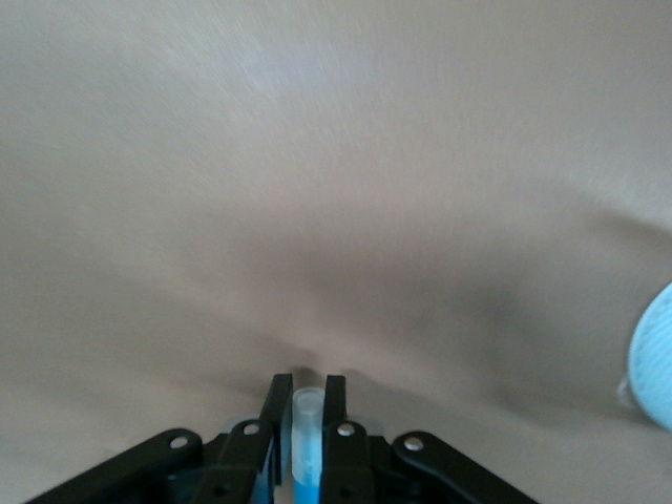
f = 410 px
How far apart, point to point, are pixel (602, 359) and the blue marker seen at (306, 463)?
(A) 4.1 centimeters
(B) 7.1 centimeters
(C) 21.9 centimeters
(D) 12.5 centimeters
D
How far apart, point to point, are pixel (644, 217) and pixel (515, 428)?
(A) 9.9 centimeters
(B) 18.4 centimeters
A
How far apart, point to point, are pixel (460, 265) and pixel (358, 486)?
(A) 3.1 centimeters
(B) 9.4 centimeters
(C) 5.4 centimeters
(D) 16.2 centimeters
B
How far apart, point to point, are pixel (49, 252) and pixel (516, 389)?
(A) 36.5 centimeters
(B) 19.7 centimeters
B
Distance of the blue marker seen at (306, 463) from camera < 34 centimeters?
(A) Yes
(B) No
A
